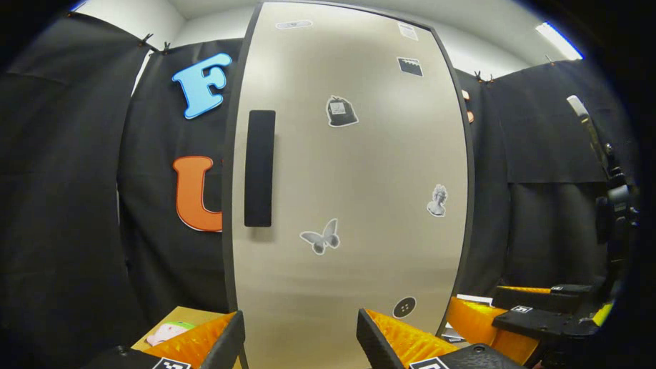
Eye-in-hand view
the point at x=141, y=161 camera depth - 64.8 cm
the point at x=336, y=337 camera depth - 27.7 cm
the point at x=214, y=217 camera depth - 68.1 cm
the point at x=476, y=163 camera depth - 96.4 cm
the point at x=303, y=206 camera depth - 29.0 cm
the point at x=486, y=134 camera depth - 97.8 cm
